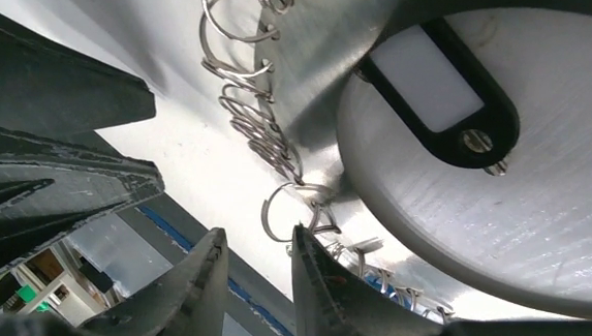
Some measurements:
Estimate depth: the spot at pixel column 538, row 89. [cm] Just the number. 8.9
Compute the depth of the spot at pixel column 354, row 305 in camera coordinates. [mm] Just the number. 81
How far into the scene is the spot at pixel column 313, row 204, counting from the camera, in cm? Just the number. 16.0
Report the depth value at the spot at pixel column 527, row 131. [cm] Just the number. 9.6
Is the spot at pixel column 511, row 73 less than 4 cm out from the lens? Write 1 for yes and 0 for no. 0
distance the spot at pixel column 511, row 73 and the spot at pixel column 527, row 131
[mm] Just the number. 14
